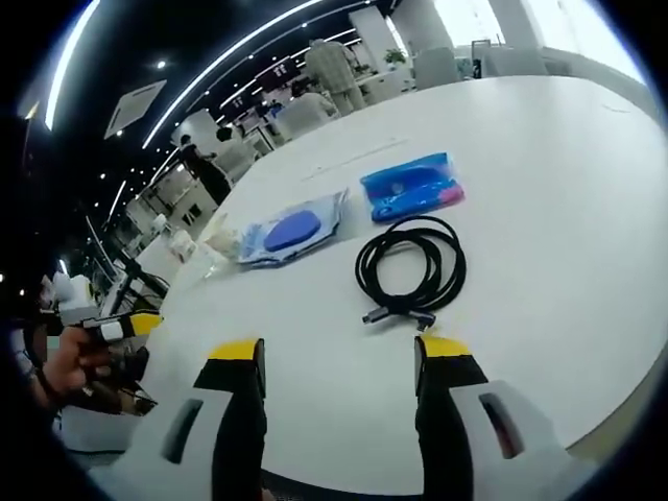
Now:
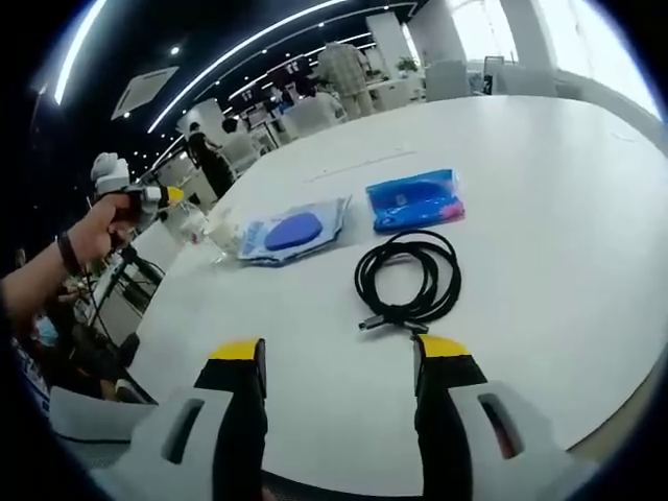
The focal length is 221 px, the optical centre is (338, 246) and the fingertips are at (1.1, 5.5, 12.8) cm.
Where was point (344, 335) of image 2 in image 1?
[347, 330]
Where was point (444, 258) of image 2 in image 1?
[446, 243]
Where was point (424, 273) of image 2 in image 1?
[427, 260]
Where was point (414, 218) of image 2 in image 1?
[412, 205]
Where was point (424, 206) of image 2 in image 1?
[421, 192]
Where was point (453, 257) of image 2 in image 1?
[455, 241]
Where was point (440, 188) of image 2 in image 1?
[436, 172]
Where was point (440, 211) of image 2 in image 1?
[438, 195]
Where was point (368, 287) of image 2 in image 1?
[370, 279]
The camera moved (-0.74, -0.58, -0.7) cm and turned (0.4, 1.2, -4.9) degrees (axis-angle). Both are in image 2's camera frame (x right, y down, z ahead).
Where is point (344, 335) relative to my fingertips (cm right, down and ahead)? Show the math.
Match in image 1: (347, 330)
Lens distortion: small
Without the rotation = (347, 330) rotated by (-0.4, -1.2, 4.9) degrees = (335, 332)
Shift in x = 335 - 344 = -9 px, too small to triangulate
Depth by eye ≈ 20.9 cm
Right of the camera ≈ 0.7 cm
Down from the camera ≈ 8.9 cm
Offset = (right, down, depth) - fingertips = (0.7, 8.9, 20.9) - (1.1, 5.5, 12.8) = (-0.4, 3.4, 8.1) cm
Between the fingers? no
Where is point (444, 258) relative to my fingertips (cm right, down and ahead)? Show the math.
Match in image 1: (446, 243)
Lens distortion: small
Without the rotation = (446, 243) rotated by (-0.4, -1.2, 4.9) degrees = (440, 254)
Shift in x = 440 - 444 = -4 px, too small to triangulate
Depth by eye ≈ 22.8 cm
Right of the camera ≈ 12.0 cm
Down from the camera ≈ 1.4 cm
Offset = (right, down, depth) - fingertips = (12.0, 1.4, 22.8) - (1.1, 5.5, 12.8) = (10.9, -4.1, 10.0) cm
Between the fingers? no
